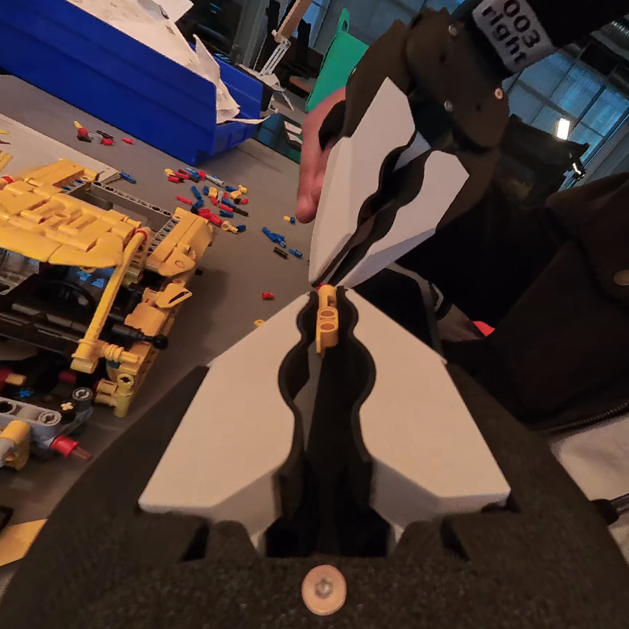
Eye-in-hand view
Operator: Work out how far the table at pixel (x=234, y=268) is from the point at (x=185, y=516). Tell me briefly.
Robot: Straight line: 30.5 cm.
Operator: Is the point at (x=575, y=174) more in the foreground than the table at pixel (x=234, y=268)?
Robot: No
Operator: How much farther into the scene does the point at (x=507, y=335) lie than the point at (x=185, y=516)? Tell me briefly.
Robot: The point at (x=507, y=335) is 25.7 cm farther back.
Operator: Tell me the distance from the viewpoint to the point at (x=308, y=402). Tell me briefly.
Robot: I'd say 25.9 cm.
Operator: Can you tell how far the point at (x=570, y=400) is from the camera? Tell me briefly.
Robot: Estimated at 27.2 cm.
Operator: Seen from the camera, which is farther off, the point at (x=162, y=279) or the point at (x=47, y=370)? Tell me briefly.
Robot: The point at (x=162, y=279), it's more distant.
